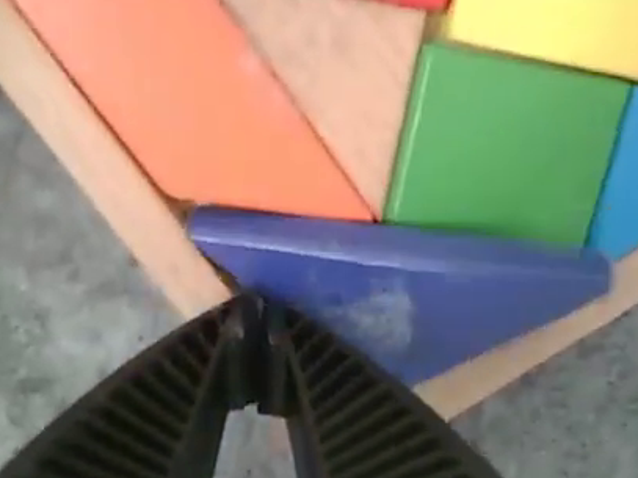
### How much depth separates the surface at (552,121) from the surface at (635,455)? I need it in centimeters.
3.2 centimetres

### How much depth separates the dark blue triangle @ (420,282) from the surface at (228,467)? I need it in centimeters.
2.5 centimetres

### Please report the distance between the lens and the surface at (525,204). I need it in centimeters.
11.7 centimetres

